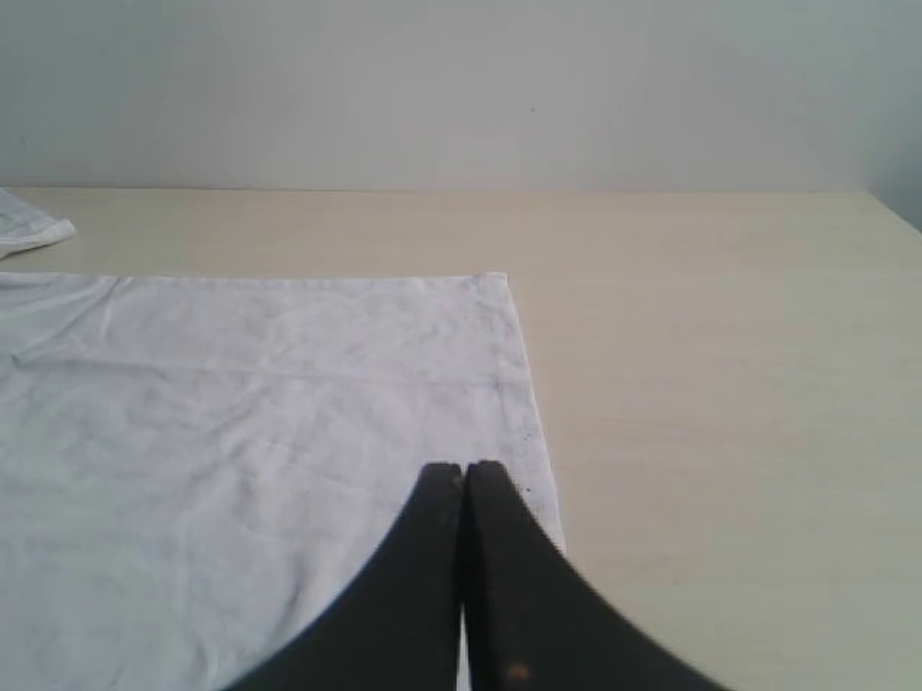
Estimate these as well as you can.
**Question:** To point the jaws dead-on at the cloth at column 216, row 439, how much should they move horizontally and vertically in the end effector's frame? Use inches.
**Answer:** 5 inches left and 5 inches down.

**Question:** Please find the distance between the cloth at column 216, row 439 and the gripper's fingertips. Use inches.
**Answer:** ~12 inches.

